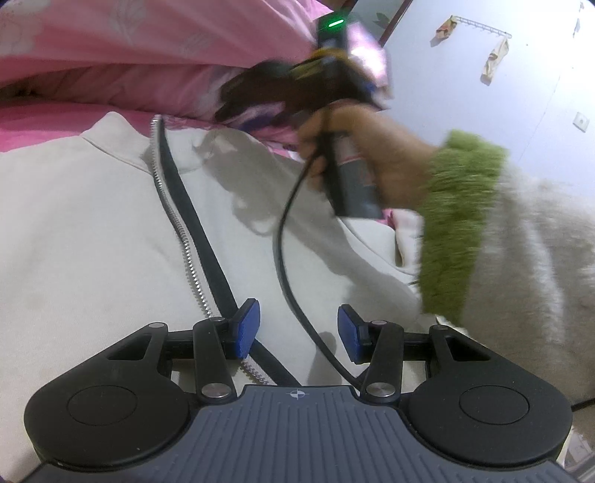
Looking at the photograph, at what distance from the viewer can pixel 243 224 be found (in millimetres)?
211

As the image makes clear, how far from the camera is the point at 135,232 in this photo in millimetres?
139

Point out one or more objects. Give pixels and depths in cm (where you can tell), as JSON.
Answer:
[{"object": "fuzzy green cuff", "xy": [461, 223]}, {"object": "black cable", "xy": [279, 250]}, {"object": "cream zip-up jacket", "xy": [92, 230], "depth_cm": 12.0}]

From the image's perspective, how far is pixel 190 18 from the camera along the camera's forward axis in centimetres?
20.4

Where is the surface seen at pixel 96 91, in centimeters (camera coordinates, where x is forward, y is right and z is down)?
(25.2, -26.6, -20.1)

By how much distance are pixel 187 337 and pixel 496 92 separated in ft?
5.506

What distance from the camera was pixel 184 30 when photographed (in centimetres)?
21.7

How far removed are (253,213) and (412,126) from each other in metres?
1.559

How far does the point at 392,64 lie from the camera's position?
5.028 ft

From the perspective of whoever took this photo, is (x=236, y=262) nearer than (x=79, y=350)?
No

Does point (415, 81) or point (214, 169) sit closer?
point (214, 169)

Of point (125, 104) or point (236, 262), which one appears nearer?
point (236, 262)

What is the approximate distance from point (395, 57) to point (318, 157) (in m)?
1.866

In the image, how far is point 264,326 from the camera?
15.0 cm

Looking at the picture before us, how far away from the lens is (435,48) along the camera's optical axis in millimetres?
1279

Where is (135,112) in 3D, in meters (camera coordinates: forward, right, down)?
(0.305, -0.224, -0.182)

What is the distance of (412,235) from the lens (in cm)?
39.0

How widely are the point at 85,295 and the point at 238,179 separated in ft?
0.594
